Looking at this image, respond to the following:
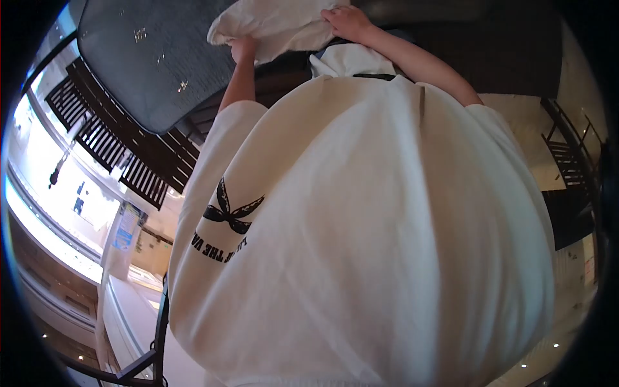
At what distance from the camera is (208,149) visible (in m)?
0.205

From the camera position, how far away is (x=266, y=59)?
1.437ft

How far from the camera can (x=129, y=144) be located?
1294 mm

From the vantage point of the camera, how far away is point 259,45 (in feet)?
1.319

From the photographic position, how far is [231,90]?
0.294m

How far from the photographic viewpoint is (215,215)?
0.136 meters

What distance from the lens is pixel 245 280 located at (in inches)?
4.22

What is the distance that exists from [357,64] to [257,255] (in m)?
0.309

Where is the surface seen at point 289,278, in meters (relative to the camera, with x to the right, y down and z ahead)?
(-0.012, 0.050, 0.103)

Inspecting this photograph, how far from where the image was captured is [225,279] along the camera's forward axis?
11.1 cm

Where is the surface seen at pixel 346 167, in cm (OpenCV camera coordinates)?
(2.3, -1.3, 12.2)

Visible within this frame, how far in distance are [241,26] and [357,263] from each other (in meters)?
0.548

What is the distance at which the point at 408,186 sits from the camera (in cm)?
10.5

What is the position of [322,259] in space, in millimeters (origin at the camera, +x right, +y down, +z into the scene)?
(6, 38, 102)
